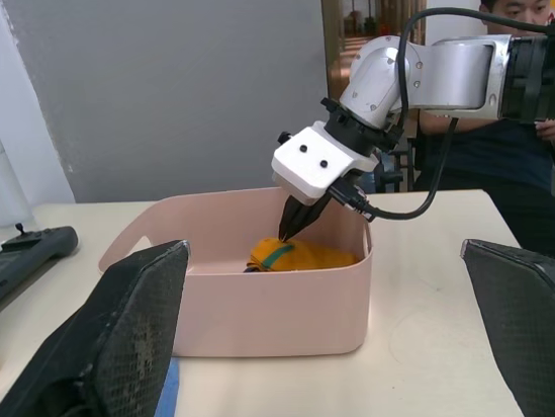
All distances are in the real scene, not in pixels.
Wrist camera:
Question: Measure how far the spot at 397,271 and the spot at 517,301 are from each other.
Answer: 37.5 centimetres

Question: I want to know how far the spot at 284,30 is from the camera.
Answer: 67.3 centimetres

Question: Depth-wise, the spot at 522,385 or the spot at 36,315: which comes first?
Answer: The spot at 522,385

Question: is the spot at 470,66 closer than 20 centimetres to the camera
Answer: Nope

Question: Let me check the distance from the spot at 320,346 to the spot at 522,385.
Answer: 26.6 centimetres

